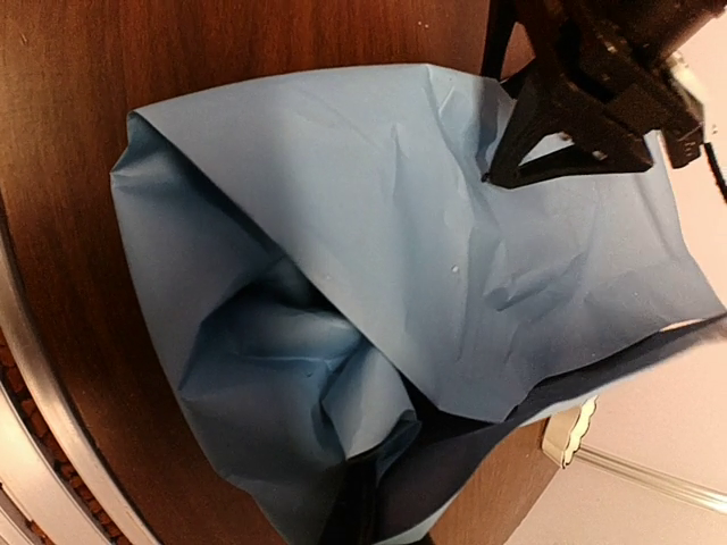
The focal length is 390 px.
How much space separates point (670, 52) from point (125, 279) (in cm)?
21.1

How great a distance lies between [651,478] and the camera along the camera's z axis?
612 millimetres

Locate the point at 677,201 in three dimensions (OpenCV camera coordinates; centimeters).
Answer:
(49.9, -11.1, 47.8)

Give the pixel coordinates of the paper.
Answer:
(454, 261)

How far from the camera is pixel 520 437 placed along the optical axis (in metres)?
0.40

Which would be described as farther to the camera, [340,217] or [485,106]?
[485,106]

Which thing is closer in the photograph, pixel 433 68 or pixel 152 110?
pixel 152 110

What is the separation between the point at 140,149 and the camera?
0.10 metres

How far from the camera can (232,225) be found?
0.12 m

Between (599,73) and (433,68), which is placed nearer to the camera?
(599,73)

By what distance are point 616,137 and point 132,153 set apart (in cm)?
16.8

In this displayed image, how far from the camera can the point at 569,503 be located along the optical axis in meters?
0.65

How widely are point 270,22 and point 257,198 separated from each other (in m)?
0.07

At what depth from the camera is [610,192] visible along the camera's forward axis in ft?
0.80

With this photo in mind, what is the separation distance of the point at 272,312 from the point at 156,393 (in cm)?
5.6

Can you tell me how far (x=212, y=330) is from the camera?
0.12 metres

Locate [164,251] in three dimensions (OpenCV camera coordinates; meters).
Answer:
(-0.065, -0.006, 0.110)

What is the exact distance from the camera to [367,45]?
15.4 centimetres
